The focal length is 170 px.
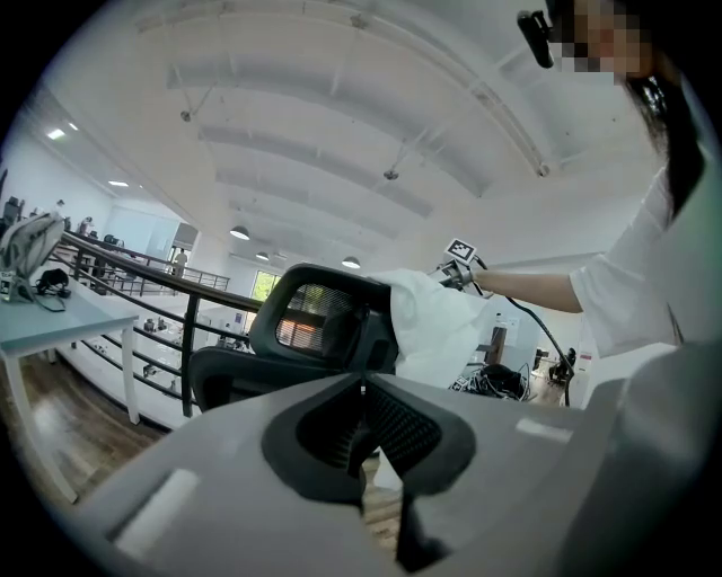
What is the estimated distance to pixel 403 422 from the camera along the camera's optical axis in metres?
0.070

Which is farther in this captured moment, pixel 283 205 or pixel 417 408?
pixel 283 205

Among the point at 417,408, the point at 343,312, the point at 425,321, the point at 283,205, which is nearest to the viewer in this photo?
the point at 417,408

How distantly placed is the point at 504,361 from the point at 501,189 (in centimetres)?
336.0

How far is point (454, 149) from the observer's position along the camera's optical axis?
1861 millimetres

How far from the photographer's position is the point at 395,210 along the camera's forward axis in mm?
3636

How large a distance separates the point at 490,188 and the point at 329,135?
280.0cm

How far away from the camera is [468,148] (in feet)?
5.735

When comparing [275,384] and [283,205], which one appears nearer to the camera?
[275,384]

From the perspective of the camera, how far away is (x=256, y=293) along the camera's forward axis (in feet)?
17.645

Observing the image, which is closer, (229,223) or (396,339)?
(396,339)

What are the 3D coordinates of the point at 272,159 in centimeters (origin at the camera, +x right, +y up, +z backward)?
(-181.8, 263.0, -271.2)

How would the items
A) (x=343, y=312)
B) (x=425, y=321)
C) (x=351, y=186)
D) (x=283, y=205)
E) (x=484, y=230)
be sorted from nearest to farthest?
1. (x=425, y=321)
2. (x=343, y=312)
3. (x=484, y=230)
4. (x=351, y=186)
5. (x=283, y=205)

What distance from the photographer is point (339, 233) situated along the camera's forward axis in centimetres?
474.3

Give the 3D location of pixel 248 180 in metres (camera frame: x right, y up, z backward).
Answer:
(-2.754, 2.634, -3.264)

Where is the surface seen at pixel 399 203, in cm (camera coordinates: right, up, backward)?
(80.3, 184.7, -338.5)

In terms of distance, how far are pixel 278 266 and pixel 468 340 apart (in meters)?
6.717

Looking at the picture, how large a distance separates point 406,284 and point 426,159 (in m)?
2.811

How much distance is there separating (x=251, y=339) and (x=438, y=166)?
9.894 ft

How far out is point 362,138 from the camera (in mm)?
2128

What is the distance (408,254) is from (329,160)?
2698 millimetres

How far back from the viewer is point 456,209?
114.70 inches

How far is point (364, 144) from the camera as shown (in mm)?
2252
